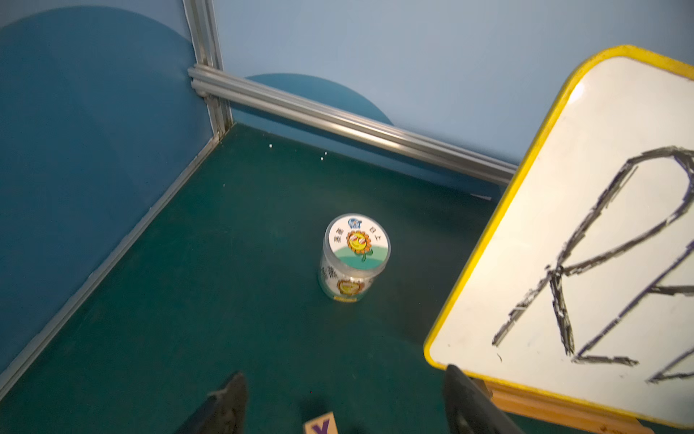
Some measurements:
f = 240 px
In real life, the round labelled jar @ <355, 241> is about 4.4 inches long.
The depth at the round labelled jar @ <355, 241> is 11.4 inches.
The breadth of the round labelled jar @ <355, 241> is about 2.9 inches.
From the viewpoint of this photo, the whiteboard @ <567, 315> is 8.9 inches away.
